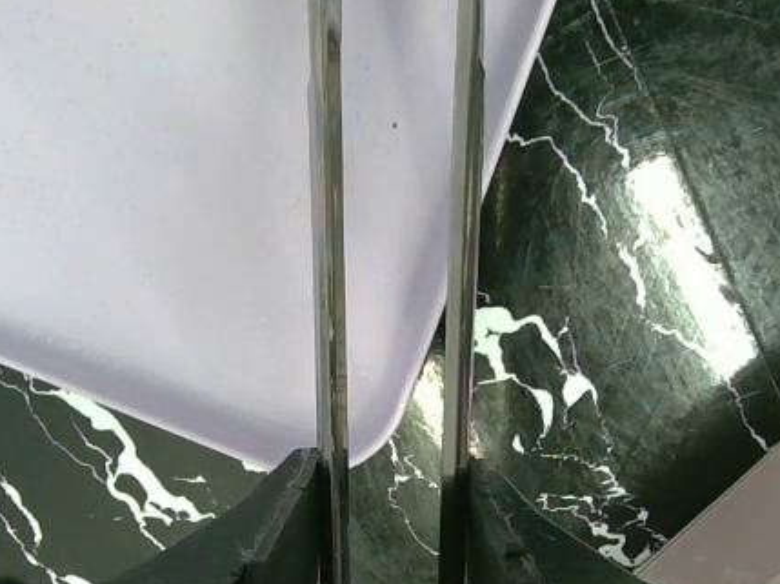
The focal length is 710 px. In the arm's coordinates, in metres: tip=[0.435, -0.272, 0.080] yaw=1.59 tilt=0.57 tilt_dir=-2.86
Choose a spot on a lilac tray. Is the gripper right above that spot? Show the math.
Lilac tray: pixel (95, 155)
Spot straight below the gripper: (433, 378)
Error right in the image: about -0.099 m
Error up in the image: about 0.061 m
Image right, in the arm's axes = (cos(yaw), sin(yaw)) = (cos(1.59), sin(1.59)) = (-0.019, 1.000)
Image up, in the arm's axes = (-sin(yaw), cos(yaw)) = (-1.000, -0.019)
Move = error right * image right + error up * image up = -0.099 * (-0.019, 1.000) + 0.061 * (-1.000, -0.019) = (-0.059, -0.100) m
Goal = tip + move = (0.435, -0.272) + (-0.059, -0.100) = (0.376, -0.372) m
Length of the move = sqrt((-0.059)^2 + (-0.100)^2) = 0.116 m
Lined up (within 0.02 m)? 0.116 >= 0.02, so no
